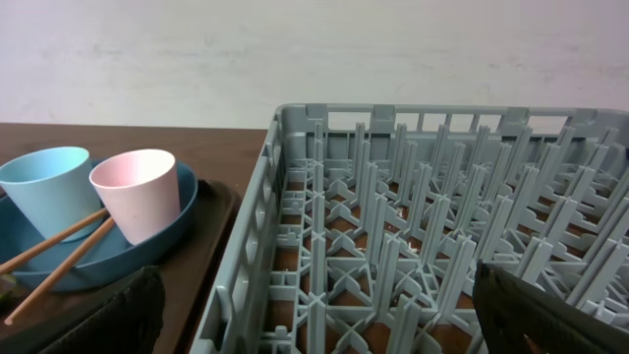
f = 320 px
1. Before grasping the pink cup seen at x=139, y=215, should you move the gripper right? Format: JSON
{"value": false}
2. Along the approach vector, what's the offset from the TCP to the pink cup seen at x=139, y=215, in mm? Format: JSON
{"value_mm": 184}
